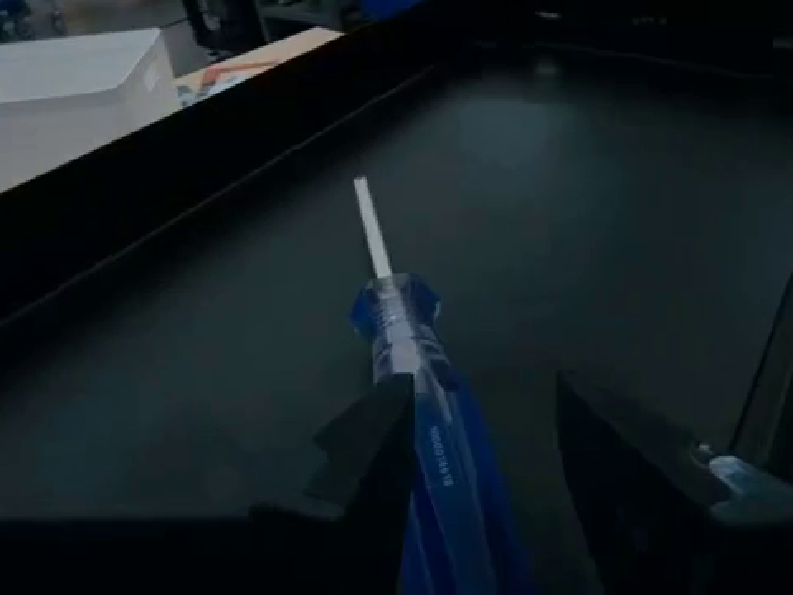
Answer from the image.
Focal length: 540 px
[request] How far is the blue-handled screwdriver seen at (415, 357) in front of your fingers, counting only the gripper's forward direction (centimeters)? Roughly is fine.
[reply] 2 centimeters.
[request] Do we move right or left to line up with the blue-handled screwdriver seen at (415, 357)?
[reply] Left.
